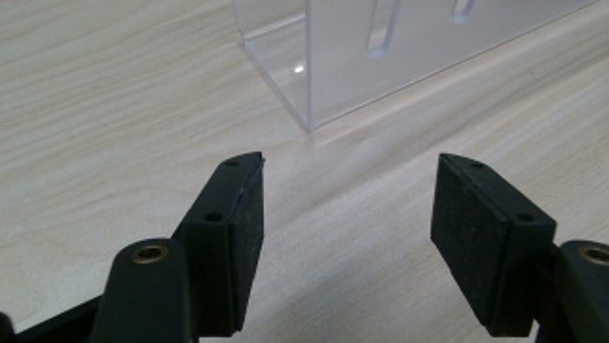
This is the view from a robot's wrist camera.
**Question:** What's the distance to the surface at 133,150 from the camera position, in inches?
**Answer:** ~6.5 in

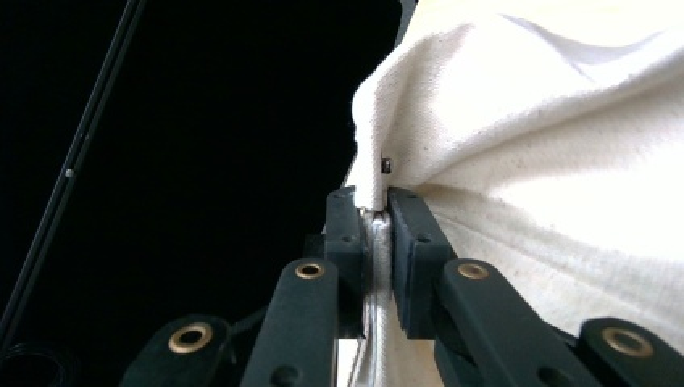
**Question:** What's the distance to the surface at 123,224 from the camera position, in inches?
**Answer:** ~36.5 in

